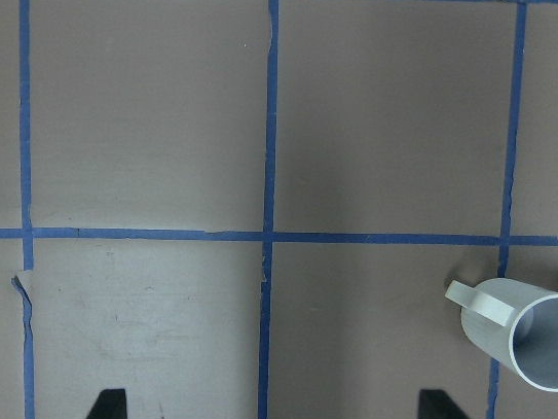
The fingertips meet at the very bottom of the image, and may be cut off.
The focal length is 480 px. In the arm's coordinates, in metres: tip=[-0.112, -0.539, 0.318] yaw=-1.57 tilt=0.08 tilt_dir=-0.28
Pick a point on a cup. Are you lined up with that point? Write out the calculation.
Cup: at (509, 315)
Going straight down, the gripper lands at: (240, 273)
Offset right in the picture ≈ 0.224 m
Offset up in the picture ≈ -0.029 m
Picture right, in the arm's axes = (cos(yaw), sin(yaw)) = (cos(-1.57), sin(-1.57)) = (0.001, -1.000)
Picture up, in the arm's axes = (-sin(yaw), cos(yaw)) = (1.000, 0.001)
Move = offset right * picture right + offset up * picture up = 0.224 * (0.001, -1.000) + (-0.029) * (1.000, 0.001) = (-0.029, -0.224) m
New position = tip + move = (-0.112, -0.539) + (-0.029, -0.224) = (-0.141, -0.763) m
Distance to move = sqrt((-0.029)^2 + (-0.224)^2) = 0.226 m
Lined up (within 0.02 m)? 0.226 >= 0.02, so no
